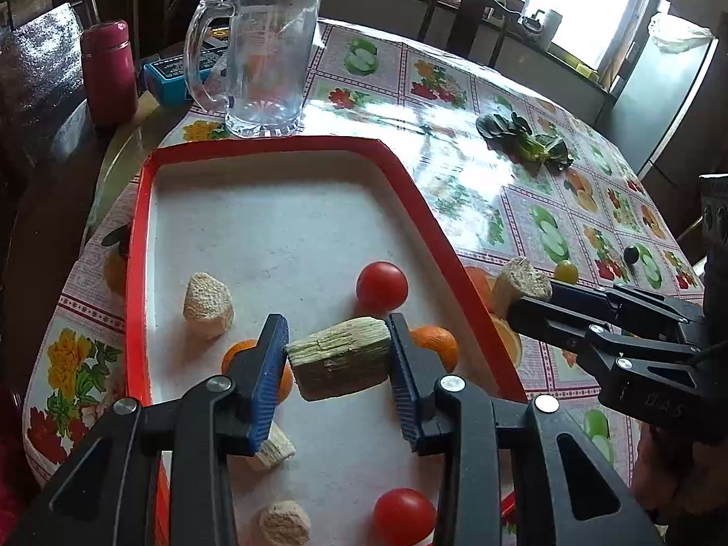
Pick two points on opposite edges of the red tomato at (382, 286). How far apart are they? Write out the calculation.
Real size ≈ 3.2 cm
Edges: (358, 300), (403, 274)
Apparent size = √((403 − 358)² + (300 − 274)²) = 52 px
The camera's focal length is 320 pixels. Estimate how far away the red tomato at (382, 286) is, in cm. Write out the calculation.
Depth = focal length × real size / apparent size = 320 × 3.2 / 52 = 19.7 cm
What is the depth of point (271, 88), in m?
0.273
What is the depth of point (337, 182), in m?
0.277
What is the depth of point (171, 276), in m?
0.191
